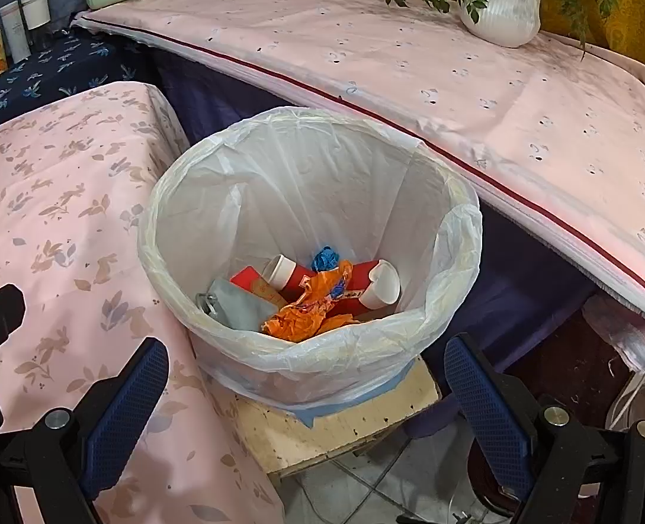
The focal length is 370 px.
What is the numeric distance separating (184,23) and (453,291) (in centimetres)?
55.5

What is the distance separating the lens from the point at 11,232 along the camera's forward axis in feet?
0.810

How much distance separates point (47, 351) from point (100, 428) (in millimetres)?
186

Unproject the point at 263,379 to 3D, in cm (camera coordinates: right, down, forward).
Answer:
(-3.8, 7.6, 22.7)

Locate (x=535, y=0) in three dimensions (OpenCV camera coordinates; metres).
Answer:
(0.375, -0.442, 0.432)

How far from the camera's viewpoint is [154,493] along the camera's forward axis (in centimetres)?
14.8

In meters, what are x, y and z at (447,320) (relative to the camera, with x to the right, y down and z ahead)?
(0.074, 0.035, 0.208)

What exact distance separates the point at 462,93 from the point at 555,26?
1.888ft

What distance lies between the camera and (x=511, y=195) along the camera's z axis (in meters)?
0.271

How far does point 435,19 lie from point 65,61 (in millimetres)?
818

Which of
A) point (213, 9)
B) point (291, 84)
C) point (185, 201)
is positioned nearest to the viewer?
point (185, 201)

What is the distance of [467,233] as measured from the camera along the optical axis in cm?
24.4

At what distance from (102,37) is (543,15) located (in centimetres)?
109.3

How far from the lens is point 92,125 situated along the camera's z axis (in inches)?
13.57

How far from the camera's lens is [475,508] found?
71.9cm

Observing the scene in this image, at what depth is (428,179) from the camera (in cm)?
30.9

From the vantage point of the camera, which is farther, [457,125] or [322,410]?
[457,125]

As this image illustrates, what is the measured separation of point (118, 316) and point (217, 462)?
0.110 meters

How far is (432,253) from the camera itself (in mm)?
293

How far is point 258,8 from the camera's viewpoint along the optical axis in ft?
1.856

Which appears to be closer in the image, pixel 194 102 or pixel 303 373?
pixel 303 373

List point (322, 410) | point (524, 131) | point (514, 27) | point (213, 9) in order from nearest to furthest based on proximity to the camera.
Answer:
point (322, 410) → point (524, 131) → point (514, 27) → point (213, 9)

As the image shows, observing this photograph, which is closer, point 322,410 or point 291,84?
point 322,410
